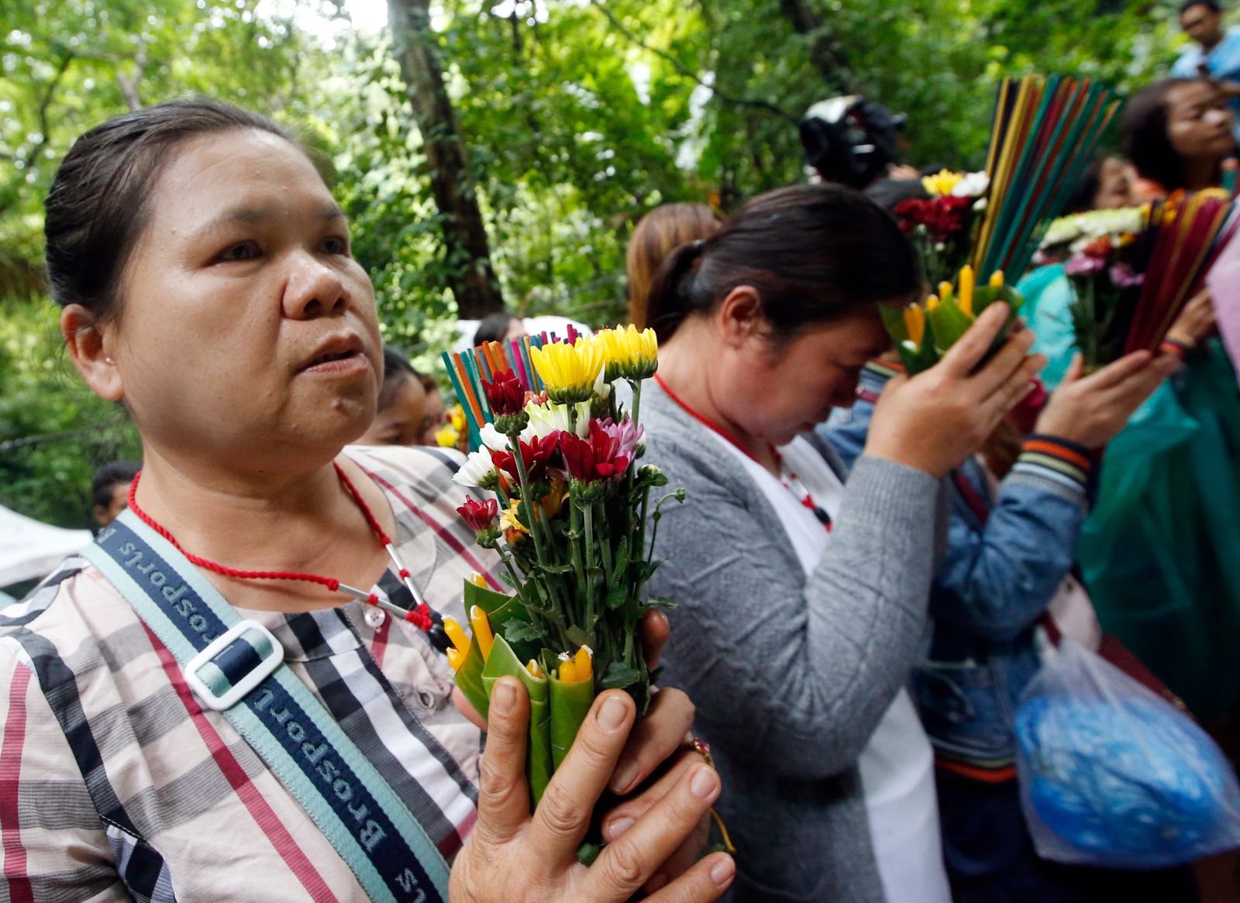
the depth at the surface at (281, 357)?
Maybe 541 millimeters.
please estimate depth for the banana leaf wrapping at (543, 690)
About 437 millimeters from the camera.
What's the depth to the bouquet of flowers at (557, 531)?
447 millimeters or so.
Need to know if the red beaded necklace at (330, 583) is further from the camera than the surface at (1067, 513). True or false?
False
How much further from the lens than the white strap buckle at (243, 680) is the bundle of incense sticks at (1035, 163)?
Close to 361 millimeters.
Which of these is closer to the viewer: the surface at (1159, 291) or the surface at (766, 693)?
The surface at (766, 693).
